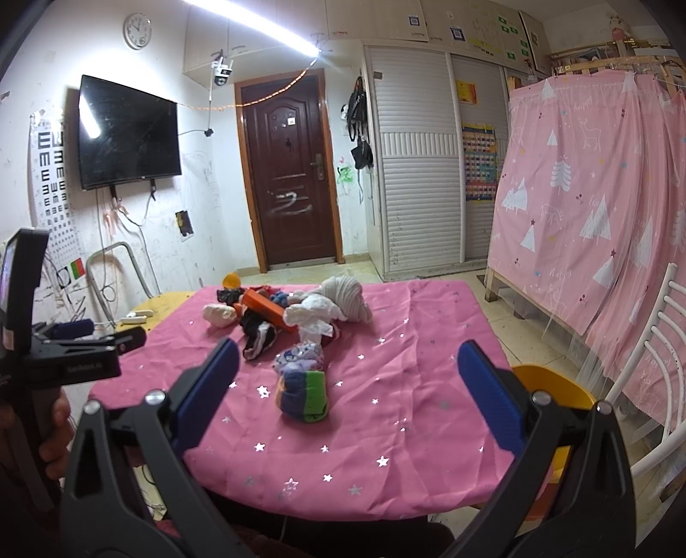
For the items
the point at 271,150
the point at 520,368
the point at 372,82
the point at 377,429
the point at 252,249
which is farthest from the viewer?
the point at 252,249

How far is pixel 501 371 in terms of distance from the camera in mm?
82

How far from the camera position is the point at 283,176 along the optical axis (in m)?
2.477

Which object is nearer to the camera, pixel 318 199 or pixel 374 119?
pixel 374 119

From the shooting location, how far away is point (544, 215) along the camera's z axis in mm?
1139

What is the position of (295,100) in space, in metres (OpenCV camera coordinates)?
(-0.519, -1.693, 2.199)

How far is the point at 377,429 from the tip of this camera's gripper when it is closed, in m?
0.141

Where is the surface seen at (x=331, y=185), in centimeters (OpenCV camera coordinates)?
(-15.8, -83.3, 249.9)

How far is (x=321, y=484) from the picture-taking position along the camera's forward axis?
160mm

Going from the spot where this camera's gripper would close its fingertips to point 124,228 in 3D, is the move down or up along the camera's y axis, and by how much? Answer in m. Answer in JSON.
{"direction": "up", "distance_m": 0.255}

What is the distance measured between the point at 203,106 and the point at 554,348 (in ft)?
10.905

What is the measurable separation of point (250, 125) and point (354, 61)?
1197mm

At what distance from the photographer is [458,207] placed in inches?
81.59

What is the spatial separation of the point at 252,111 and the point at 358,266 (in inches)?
76.40

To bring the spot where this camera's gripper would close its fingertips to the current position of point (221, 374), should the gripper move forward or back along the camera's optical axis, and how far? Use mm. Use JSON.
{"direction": "back", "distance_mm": 39}

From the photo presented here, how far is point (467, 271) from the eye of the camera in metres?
2.268

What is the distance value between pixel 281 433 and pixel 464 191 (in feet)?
7.412

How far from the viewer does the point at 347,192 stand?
2550 mm

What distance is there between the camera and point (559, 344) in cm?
103.0

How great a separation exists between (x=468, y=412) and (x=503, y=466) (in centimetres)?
7.4

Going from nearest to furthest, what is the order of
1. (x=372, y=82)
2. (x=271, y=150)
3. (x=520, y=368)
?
(x=520, y=368), (x=372, y=82), (x=271, y=150)

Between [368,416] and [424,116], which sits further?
[424,116]

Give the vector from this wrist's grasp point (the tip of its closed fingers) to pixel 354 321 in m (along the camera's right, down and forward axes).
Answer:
(0.009, 0.038, 0.257)

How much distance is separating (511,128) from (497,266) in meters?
0.953

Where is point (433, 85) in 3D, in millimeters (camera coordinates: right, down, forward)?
(699, -1509, 1681)

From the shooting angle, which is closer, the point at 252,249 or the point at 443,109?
the point at 443,109

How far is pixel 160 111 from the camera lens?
3.738ft
